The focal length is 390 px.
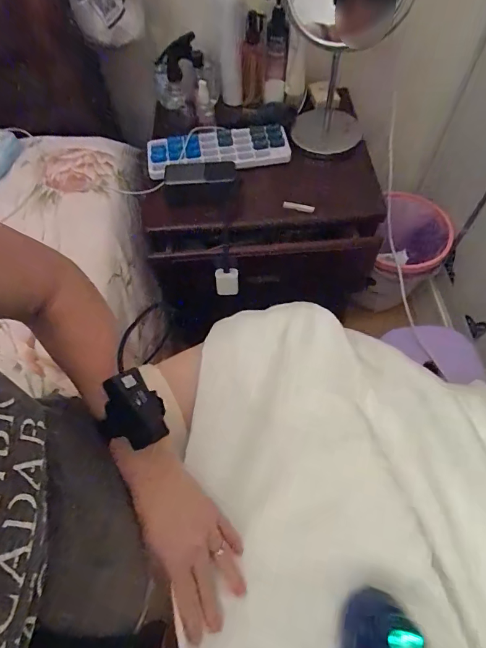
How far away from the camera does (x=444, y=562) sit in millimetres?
436

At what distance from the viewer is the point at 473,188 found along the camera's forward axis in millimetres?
1313

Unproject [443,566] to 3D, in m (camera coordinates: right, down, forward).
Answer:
(0.224, 0.271, 0.434)

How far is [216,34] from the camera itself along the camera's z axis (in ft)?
2.798

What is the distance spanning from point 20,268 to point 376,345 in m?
0.470

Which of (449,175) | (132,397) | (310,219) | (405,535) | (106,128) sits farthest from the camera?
(449,175)

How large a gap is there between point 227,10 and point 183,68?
0.157m

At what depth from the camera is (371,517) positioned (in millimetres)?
468

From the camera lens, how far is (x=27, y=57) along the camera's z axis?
30.14 inches

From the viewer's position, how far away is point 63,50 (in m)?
0.749

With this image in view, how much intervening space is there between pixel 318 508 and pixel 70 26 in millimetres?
913

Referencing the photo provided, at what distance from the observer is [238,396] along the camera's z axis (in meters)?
0.534

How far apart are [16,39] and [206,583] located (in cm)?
96.7

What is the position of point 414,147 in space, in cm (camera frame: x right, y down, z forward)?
(56.3, -58.0, 127.5)

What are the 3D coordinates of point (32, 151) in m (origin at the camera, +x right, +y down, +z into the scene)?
(-0.430, -0.353, 0.793)

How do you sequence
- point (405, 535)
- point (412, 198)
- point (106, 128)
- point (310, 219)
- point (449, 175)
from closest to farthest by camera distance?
point (405, 535) → point (310, 219) → point (106, 128) → point (412, 198) → point (449, 175)

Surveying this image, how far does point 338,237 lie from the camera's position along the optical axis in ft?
2.351

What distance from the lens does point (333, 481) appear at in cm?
49.1

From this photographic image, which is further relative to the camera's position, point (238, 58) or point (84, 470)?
point (238, 58)

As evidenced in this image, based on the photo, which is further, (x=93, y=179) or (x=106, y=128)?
(x=106, y=128)

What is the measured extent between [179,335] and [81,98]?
1.752ft

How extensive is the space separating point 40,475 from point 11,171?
71.5 cm
